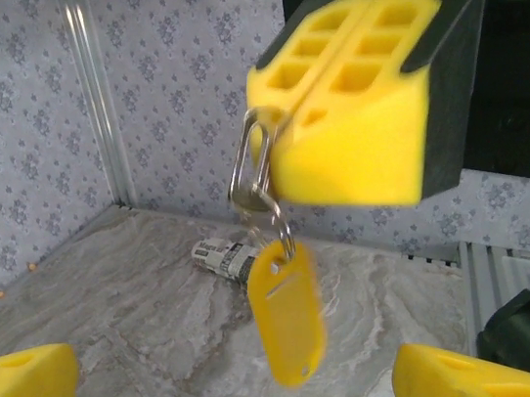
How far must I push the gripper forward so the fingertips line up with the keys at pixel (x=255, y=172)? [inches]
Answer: 0.7 inches
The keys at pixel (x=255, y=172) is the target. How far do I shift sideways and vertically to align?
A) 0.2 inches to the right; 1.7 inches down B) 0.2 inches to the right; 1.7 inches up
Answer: B
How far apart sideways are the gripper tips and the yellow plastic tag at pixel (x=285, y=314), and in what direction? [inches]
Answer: 0.5 inches to the right
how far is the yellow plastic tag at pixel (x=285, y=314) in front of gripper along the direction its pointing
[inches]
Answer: 0.2 inches
